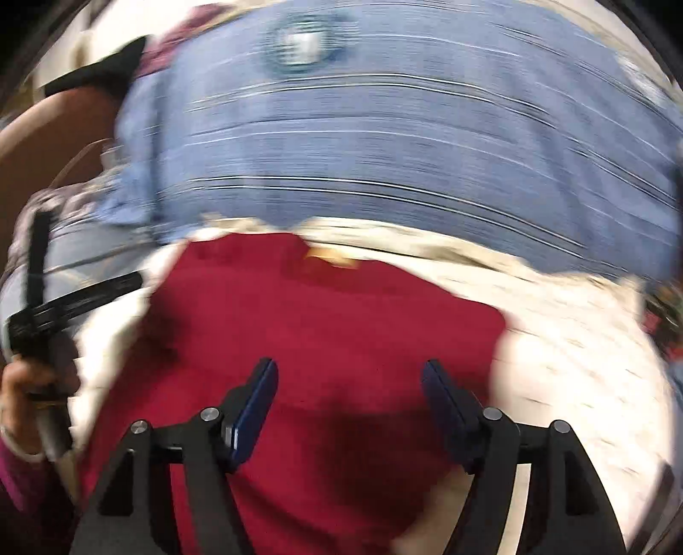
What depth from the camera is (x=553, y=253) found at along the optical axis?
9.90 inches

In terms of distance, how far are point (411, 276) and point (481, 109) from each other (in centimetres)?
21.7

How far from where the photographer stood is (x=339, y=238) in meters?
0.315

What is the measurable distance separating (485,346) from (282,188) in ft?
0.996

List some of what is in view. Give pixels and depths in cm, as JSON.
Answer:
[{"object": "red garment", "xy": [333, 324], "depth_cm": 21.8}]

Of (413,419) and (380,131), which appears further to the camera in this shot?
(380,131)

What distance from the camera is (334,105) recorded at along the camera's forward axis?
264 mm

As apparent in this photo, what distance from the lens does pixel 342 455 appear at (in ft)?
0.477

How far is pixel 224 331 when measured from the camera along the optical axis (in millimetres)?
212

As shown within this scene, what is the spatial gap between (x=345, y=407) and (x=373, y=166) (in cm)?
25.7

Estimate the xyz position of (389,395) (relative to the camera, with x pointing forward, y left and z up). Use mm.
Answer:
(167, -31, -72)

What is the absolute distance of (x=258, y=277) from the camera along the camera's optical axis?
26.6cm

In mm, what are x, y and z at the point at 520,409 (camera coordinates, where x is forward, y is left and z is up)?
(160, -141, -96)

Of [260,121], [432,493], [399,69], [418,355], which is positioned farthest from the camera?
[260,121]

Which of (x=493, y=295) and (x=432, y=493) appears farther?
(x=493, y=295)

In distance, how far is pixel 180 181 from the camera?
1.203ft

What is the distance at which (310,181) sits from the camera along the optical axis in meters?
0.314

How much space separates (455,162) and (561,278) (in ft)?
0.675
